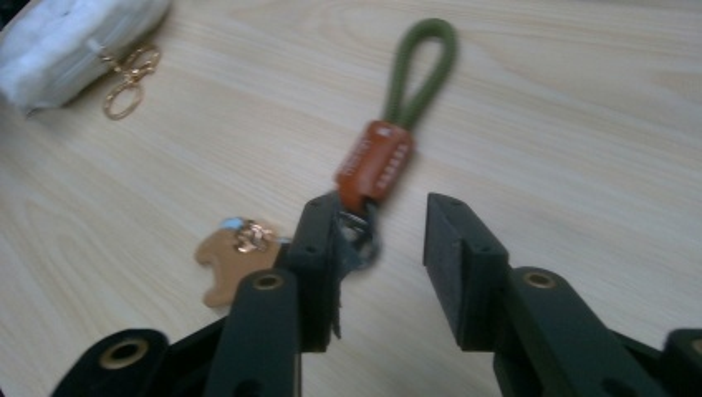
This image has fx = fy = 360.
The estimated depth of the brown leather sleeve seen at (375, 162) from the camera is 15 cm.
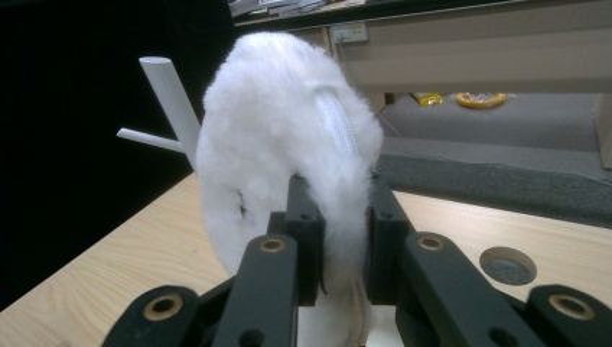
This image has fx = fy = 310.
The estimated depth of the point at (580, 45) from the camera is 115 cm.
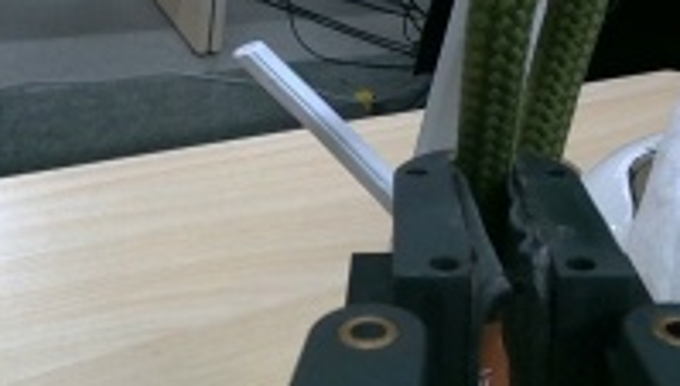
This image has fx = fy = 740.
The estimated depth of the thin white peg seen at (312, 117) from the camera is 17 cm.
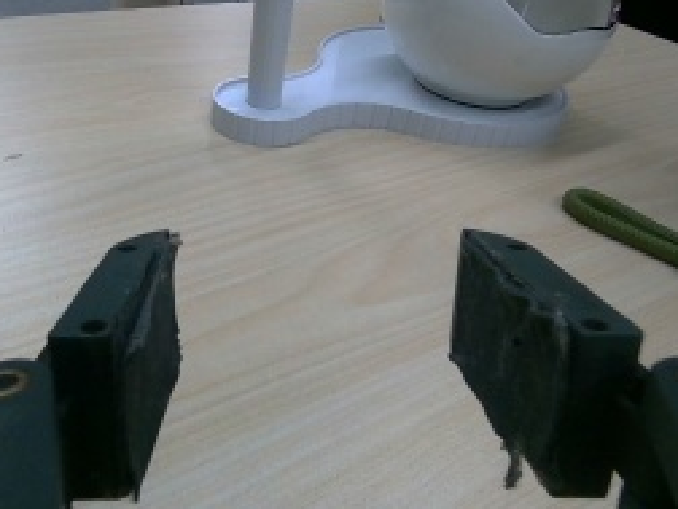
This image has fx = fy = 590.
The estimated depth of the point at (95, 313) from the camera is 7 cm.
